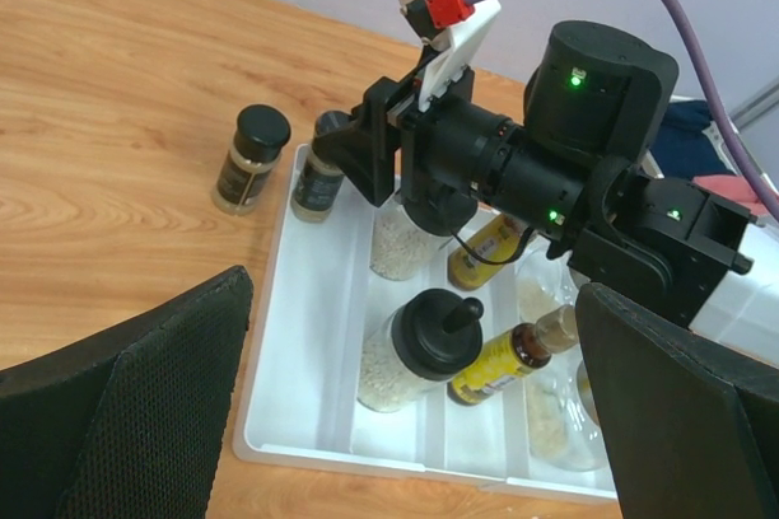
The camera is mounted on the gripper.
Q1. How much jaw opening does the black-lidded jar near [261, 138] require, in mm?
A1. Width-wise, the black-lidded jar near [261, 138] comes in at 36 millimeters.

Q2. Where along the depth axis is the white tray near [307, 428], counting from the camera, in mm?
A2. From the lens, the white tray near [307, 428] is about 417 millimeters away.

Q3. Let me know the depth of the black-lidded jar near [261, 138]. (Unit: mm)
A3. Seen from the camera, the black-lidded jar near [261, 138] lies at a depth of 405 millimeters.

